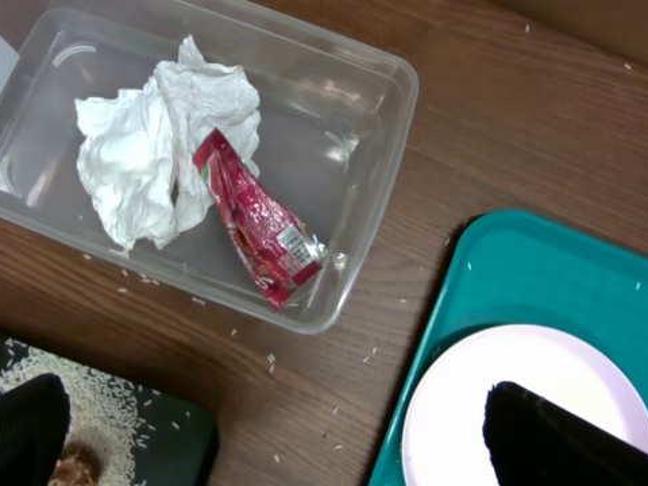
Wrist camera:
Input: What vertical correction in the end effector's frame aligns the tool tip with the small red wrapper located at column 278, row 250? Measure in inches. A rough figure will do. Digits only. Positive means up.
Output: -3
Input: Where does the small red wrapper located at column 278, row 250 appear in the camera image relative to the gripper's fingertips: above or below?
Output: Above
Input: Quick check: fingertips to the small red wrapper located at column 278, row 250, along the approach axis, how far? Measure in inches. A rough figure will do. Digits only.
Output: 9
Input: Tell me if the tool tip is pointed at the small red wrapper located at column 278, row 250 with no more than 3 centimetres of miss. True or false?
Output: False
